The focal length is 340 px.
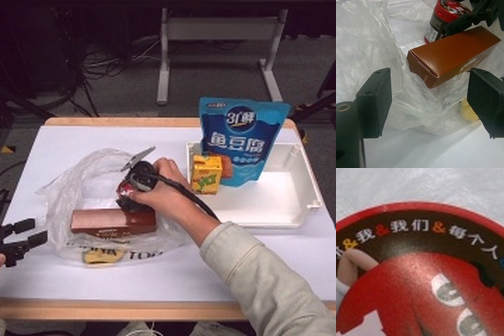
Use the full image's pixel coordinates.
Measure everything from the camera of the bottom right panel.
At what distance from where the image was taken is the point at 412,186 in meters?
0.173

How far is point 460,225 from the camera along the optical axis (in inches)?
2.57

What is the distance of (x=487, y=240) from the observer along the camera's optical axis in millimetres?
64

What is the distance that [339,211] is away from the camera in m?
0.164

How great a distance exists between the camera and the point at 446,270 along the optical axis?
0.061 metres

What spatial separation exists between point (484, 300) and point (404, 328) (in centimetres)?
1.5

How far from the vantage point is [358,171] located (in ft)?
0.568

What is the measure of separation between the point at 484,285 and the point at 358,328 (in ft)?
0.075

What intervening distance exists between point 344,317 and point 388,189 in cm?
12.1

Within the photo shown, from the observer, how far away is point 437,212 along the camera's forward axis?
0.066m

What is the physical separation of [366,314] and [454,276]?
0.055ft

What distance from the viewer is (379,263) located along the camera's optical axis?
62 millimetres

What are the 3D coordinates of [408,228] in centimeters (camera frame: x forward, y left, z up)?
(6.5, 0.2, 0.4)

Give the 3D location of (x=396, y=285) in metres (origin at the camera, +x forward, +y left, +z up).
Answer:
(0.060, 0.004, -0.006)

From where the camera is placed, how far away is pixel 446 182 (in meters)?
0.176

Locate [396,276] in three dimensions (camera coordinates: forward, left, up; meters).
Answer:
(0.061, 0.004, -0.005)

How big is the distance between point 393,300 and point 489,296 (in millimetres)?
16
